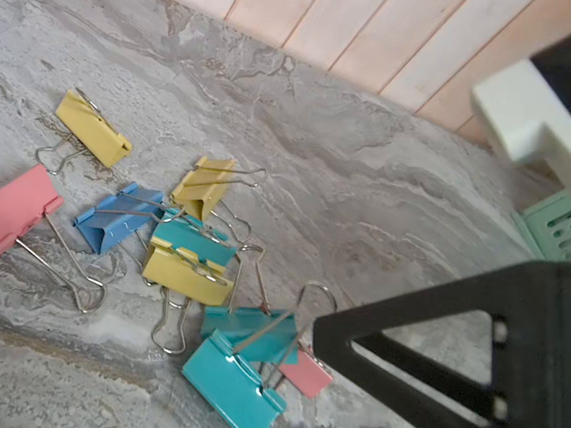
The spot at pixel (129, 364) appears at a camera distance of 21.9 centimeters.
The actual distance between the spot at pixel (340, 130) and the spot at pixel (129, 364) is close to 31.5 centimeters.
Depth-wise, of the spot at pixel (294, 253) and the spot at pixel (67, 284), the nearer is the spot at pixel (67, 284).
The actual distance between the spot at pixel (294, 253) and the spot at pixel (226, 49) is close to 20.1 centimeters.
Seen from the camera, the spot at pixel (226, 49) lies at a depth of 42.4 centimeters.
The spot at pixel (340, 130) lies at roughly 46.7 centimeters from the camera.
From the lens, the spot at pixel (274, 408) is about 23.7 centimeters away.
